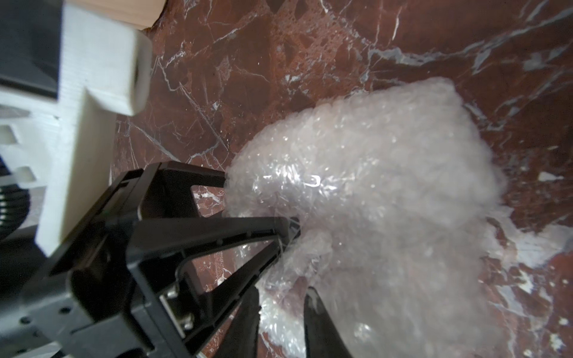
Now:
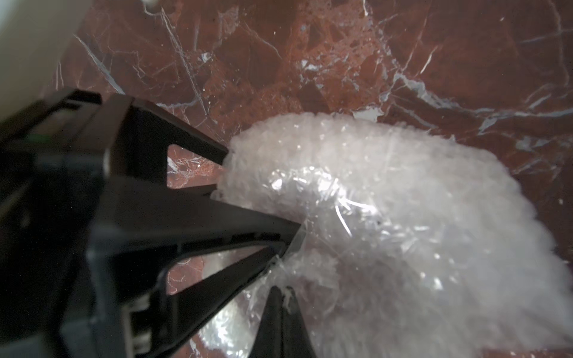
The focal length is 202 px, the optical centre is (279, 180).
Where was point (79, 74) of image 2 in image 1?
[144, 152]
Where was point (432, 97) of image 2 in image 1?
[411, 57]
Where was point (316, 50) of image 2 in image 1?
[294, 62]
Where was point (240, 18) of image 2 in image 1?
[231, 64]
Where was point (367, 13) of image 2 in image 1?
[327, 10]
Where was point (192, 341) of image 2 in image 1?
[263, 339]
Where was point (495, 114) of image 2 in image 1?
[487, 45]
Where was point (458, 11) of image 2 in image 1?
out of view
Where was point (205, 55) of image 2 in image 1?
[215, 104]
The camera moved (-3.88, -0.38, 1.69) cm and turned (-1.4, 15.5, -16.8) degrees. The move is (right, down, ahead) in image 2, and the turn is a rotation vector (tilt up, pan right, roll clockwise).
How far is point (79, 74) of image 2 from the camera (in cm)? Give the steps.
In image 1: (144, 152)
Lens distortion: small, but non-square pixels can throw off triangulation
Depth by eye ≈ 28.0 cm
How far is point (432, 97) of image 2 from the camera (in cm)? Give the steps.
In image 1: (411, 57)
Lens distortion: small, but non-square pixels can throw off triangulation
Depth by eye ≈ 14.7 cm
